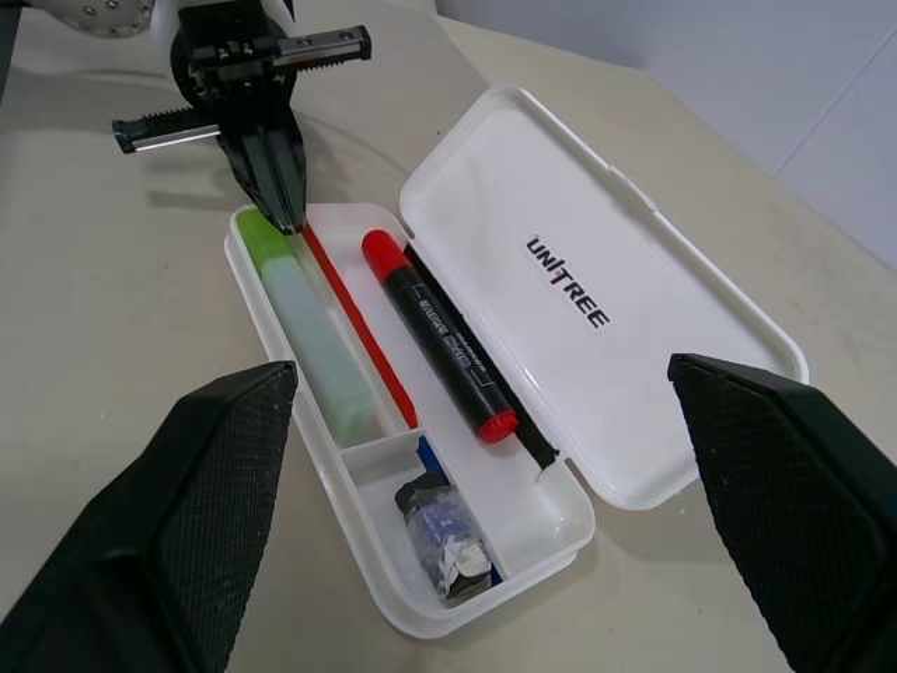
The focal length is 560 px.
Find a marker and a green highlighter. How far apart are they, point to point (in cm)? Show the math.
Marker: at (487, 412), depth ≈ 21.7 cm
Green highlighter: at (338, 384), depth ≈ 20.8 cm
Gap across the image ≈ 5.8 cm
Depth gap = 21.7 - 20.8 = 0.9 cm
Straight-line distance = √(gap across the image² + depth gap²) = √(5.8² + 0.9²) = 5.9 cm
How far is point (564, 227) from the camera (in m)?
0.24
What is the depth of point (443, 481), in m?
0.19
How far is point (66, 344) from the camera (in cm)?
19.6
